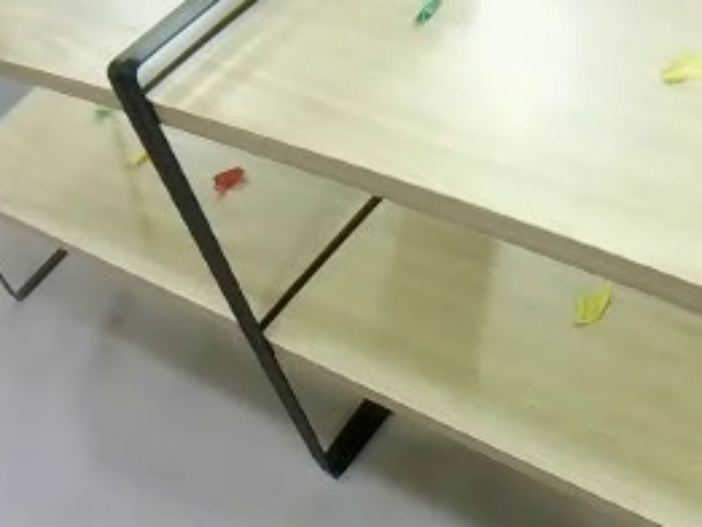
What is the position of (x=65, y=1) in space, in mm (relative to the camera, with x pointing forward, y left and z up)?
(566, 176, 162)

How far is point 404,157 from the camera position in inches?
15.04

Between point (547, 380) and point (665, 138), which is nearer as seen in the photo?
point (665, 138)

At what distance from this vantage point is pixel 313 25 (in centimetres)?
46.8

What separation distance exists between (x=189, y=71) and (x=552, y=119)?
0.611ft

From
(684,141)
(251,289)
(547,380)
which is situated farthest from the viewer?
(251,289)

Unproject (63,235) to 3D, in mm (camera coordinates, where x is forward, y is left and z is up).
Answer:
(709, 216, 24)

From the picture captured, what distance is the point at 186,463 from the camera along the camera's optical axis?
73.7cm

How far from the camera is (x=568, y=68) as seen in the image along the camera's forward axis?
399 mm

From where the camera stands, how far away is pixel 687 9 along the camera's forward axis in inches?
16.20

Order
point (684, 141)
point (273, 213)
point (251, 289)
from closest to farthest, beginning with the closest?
point (684, 141) < point (251, 289) < point (273, 213)

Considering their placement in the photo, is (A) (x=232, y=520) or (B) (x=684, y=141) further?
(A) (x=232, y=520)

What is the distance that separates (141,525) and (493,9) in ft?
1.545

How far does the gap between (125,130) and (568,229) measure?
0.528 m

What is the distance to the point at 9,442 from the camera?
0.805 metres

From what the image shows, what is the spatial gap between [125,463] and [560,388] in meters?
0.398

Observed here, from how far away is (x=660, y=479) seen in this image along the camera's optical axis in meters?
0.448

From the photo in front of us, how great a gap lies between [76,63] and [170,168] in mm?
84

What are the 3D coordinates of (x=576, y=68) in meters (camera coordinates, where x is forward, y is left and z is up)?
(0.398, -0.093, 0.084)

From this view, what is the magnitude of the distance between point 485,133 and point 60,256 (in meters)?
0.668

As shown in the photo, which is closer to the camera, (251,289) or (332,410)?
(251,289)

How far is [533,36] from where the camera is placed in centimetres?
42.0

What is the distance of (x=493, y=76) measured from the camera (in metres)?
0.405
